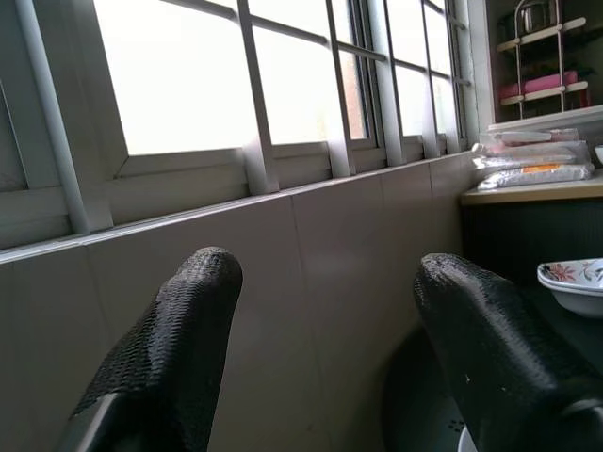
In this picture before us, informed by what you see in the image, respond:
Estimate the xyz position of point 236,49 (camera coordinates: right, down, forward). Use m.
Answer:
(-0.075, -0.198, 0.428)

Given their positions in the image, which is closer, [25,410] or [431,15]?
[25,410]

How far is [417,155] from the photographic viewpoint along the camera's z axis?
914mm

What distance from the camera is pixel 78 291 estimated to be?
0.219 meters

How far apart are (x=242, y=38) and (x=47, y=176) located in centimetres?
25.3

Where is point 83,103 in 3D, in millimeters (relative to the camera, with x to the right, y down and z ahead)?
(-164, -92, 284)

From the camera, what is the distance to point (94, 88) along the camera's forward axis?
308 millimetres

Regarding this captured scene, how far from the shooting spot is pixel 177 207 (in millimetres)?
373

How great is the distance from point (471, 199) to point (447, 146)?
0.336 meters

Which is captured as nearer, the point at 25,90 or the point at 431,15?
the point at 25,90

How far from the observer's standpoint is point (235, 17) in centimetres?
42.6

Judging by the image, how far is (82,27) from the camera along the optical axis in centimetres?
29.3

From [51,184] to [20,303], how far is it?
12.1 centimetres

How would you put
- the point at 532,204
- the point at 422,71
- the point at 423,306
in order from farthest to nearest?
the point at 422,71, the point at 532,204, the point at 423,306

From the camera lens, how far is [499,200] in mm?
784

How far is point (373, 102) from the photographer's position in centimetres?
76.0

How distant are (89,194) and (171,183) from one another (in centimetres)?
9.1

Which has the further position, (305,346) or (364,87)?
(364,87)

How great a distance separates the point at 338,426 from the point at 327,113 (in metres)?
0.428

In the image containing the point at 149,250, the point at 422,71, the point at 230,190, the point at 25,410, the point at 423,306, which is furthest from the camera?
the point at 422,71

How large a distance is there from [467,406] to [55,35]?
33.4 cm

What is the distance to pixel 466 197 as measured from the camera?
0.818 metres

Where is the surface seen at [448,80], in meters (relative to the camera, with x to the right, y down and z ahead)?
(0.405, -0.409, 1.073)
